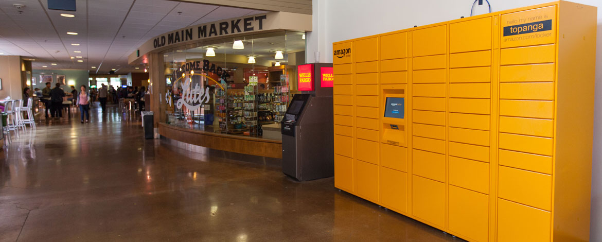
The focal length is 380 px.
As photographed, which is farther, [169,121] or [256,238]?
[169,121]

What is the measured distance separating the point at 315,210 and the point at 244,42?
421cm

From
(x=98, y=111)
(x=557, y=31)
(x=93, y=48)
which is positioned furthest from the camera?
(x=98, y=111)

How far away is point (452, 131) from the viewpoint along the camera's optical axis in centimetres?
342

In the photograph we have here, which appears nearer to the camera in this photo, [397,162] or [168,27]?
[397,162]

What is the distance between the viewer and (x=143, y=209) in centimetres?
430

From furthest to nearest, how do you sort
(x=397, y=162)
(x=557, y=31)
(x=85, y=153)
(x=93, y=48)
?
(x=93, y=48)
(x=85, y=153)
(x=397, y=162)
(x=557, y=31)

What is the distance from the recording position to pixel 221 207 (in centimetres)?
437

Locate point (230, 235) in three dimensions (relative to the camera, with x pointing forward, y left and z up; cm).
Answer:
(354, 66, -107)

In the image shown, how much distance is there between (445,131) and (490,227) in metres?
0.89

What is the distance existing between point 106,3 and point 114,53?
9.16m

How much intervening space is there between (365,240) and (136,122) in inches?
523

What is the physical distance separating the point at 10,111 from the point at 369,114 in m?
11.5

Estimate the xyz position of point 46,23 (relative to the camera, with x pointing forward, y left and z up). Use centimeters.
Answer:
(814, 548, 210)

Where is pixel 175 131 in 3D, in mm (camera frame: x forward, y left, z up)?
(8969, 2972, -250)

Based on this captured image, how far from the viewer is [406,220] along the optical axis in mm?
3932

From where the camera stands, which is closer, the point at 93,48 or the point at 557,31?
the point at 557,31

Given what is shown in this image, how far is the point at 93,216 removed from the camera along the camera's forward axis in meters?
4.08

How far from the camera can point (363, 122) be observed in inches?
177

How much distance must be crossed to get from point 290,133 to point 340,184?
3.65ft

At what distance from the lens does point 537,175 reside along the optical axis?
2783 mm

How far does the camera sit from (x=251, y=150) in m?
6.92

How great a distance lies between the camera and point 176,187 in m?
5.23
